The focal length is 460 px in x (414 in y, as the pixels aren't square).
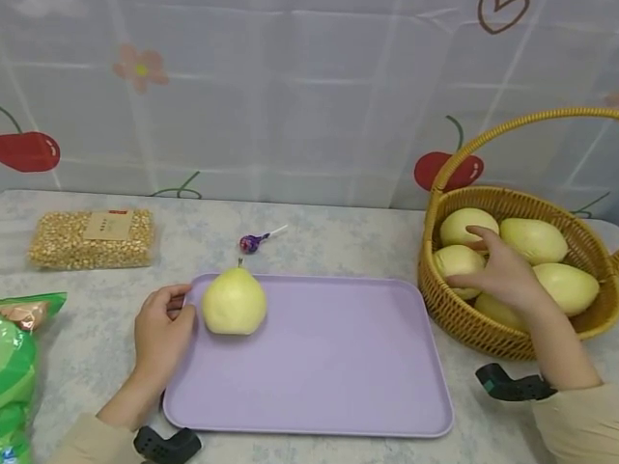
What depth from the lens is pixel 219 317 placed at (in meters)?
0.51

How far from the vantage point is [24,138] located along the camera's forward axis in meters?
0.63

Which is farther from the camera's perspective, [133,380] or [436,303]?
[436,303]

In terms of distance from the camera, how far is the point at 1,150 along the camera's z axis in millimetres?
639

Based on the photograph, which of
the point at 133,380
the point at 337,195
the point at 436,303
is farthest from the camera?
the point at 337,195

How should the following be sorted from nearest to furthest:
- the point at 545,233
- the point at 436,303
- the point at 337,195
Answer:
the point at 436,303
the point at 545,233
the point at 337,195

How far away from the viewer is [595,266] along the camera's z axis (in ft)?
1.98

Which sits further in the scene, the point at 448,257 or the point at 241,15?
the point at 448,257

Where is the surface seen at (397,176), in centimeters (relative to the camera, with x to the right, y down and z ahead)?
(12.9, -9.2, 69.8)

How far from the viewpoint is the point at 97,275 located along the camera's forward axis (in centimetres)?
59.8

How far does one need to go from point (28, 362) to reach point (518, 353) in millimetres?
519

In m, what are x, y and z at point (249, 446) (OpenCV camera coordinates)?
(-0.061, 0.237, 0.460)

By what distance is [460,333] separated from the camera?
1.831ft

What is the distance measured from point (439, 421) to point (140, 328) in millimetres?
334

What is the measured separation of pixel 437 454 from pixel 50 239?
20.97 inches

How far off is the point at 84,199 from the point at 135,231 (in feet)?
0.53

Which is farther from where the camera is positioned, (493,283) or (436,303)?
(436,303)

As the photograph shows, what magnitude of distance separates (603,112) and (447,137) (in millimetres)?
209

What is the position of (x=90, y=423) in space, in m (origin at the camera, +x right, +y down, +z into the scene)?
(-0.202, 0.196, 0.412)

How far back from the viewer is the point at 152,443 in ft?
1.36

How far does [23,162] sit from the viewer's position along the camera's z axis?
0.66 m

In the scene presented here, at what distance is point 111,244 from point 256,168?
24.6 centimetres

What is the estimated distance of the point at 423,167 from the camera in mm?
688
